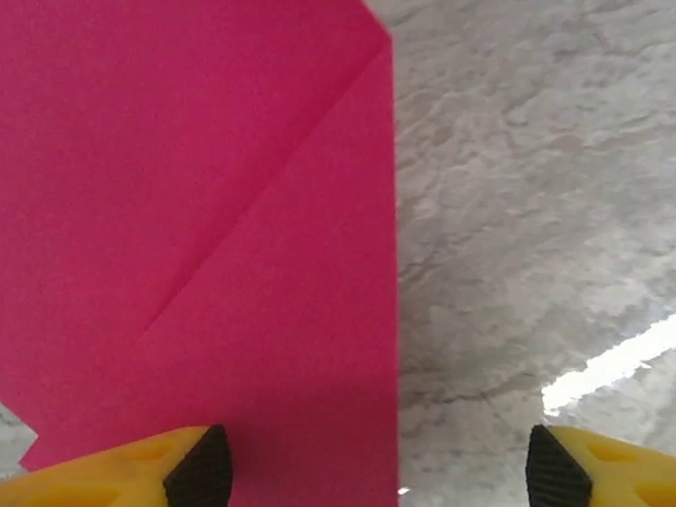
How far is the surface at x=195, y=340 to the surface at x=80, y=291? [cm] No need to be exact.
I get 3 centimetres.
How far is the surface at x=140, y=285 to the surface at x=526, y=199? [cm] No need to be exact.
I get 9 centimetres.
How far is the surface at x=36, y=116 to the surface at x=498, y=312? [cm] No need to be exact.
I get 11 centimetres.
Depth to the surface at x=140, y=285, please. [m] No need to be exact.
0.12 metres from the camera.
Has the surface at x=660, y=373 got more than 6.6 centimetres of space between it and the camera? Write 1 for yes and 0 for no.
1
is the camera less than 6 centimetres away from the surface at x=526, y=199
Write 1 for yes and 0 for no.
0
